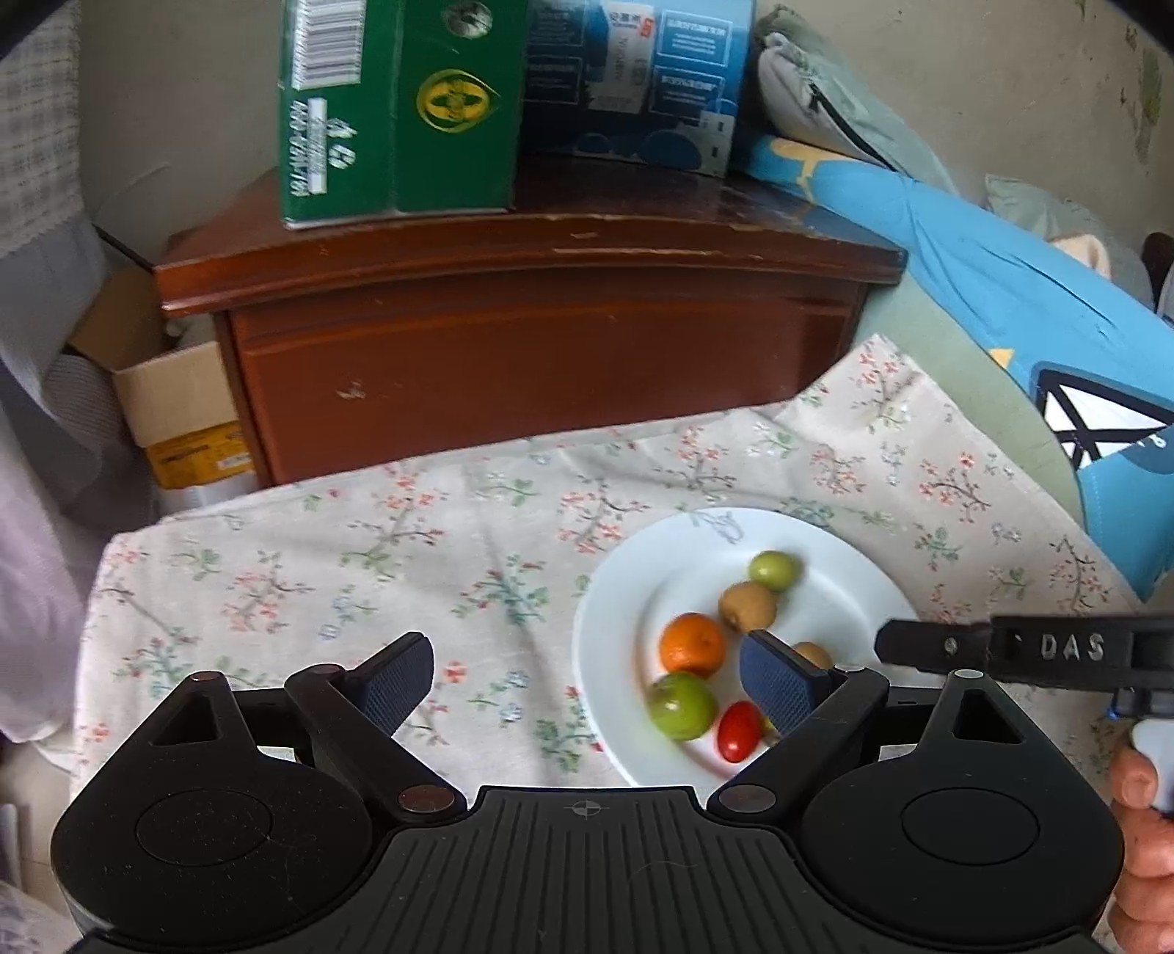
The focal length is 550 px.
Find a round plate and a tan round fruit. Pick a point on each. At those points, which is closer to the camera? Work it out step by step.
Round plate: at (679, 564), depth ≈ 30.2 cm
Tan round fruit: at (748, 607), depth ≈ 26.3 cm
Compare the depths: 26.3 < 30.2
Answer: tan round fruit
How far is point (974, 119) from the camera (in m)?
0.64
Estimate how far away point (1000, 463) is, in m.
0.29
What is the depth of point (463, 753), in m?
0.22
